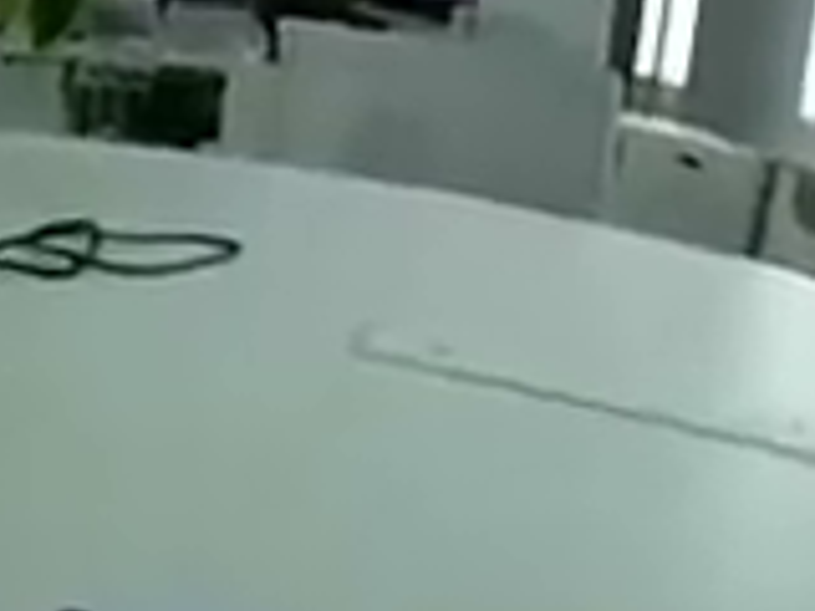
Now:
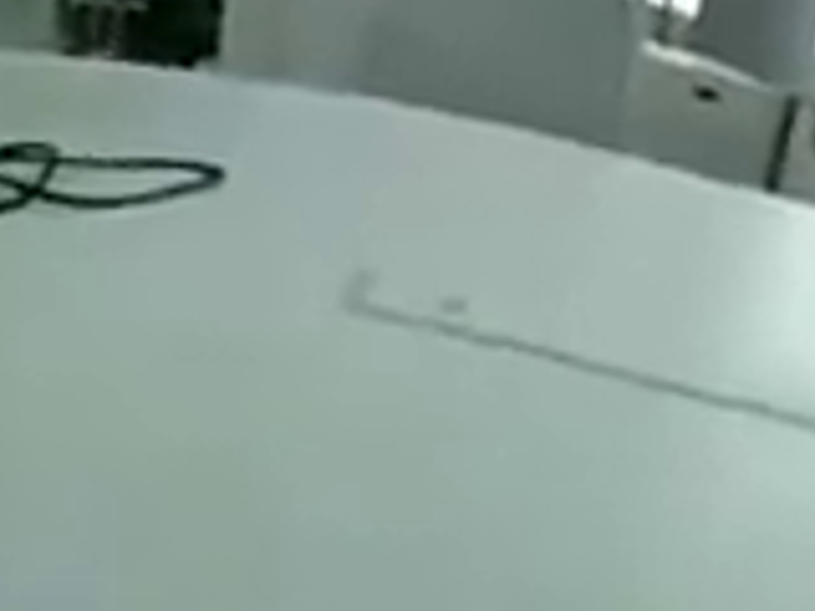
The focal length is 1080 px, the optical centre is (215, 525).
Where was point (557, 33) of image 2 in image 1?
[542, 109]
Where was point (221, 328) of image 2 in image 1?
[256, 369]
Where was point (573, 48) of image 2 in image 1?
[556, 123]
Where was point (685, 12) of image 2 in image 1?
[672, 81]
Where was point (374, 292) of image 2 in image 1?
[378, 343]
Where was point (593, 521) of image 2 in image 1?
[552, 505]
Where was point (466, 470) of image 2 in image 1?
[453, 470]
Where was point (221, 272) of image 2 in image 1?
[252, 327]
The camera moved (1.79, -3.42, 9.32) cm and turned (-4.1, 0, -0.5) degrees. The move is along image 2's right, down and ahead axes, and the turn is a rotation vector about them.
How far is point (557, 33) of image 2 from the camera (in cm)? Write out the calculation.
In image 1: (542, 109)
Lens distortion: too large to triangulate
Depth by eye: about 118.2 cm
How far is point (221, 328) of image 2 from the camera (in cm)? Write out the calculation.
In image 1: (256, 369)
Lens distortion: small
Corrected for the turn = (256, 369) rotated by (4.1, 0, 0.5) degrees = (258, 290)
Shift in y = 290 - 328 = -38 px
Pixels from centre = 290 - 525 = -235 px
Depth = (focal length * move down - pixels from centre * move ahead) / shift = (1080 * (-3.42) - (-235) * 9.32) / (-38) = (-3693.6 - (-2190.2)) / (-38) = -1503.4 / (-38) = 39.6 cm
